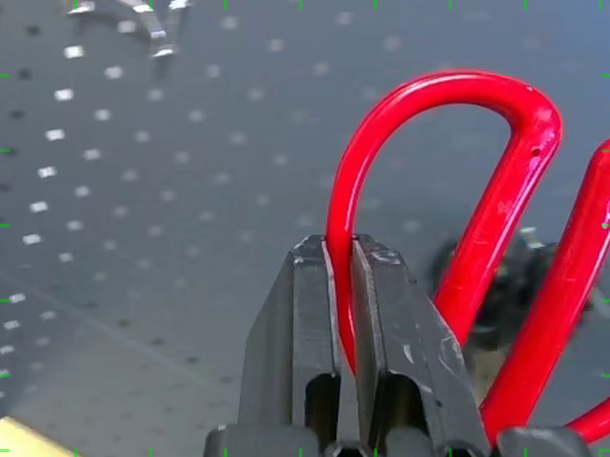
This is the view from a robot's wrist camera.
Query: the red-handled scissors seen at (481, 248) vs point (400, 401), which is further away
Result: The red-handled scissors seen at (481, 248)
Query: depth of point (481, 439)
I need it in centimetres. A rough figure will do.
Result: 7 centimeters
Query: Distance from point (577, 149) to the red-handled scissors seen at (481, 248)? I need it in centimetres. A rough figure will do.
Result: 16 centimeters
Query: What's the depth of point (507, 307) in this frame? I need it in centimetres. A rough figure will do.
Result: 23 centimeters
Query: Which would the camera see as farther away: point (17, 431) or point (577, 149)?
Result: Point (17, 431)
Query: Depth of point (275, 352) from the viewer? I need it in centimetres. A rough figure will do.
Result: 8 centimeters
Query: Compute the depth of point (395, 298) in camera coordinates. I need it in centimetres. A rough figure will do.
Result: 10 centimeters
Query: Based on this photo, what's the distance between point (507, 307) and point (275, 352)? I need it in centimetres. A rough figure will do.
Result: 17 centimeters
